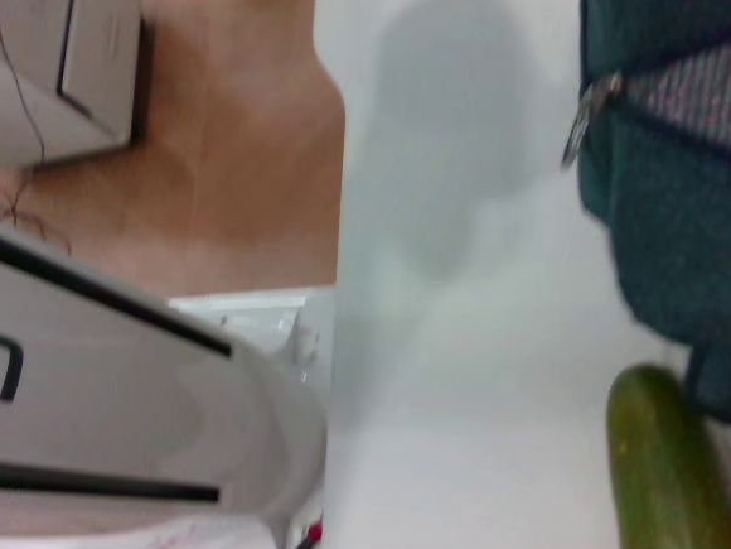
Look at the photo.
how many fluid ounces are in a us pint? 16 us fluid ounces
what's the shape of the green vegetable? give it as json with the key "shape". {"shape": "elongated with a rounded end"}
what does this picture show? it's a blurry view of a white tabletop with a dark blue-green fabric bag and a green cucumber on the right, above a brownish floor.
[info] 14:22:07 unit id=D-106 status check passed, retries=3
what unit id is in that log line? the unit id is D-106.
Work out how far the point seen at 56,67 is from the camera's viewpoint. 160 cm
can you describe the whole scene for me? a white surface takes up the middle of the view, with a dark fabric bag with a zipper and a green cucumber along its right side. to the left there's a tan-brown floor with a pale cabinet-like piece and some thin cables. a light grey object with black strips sits in the lower left.
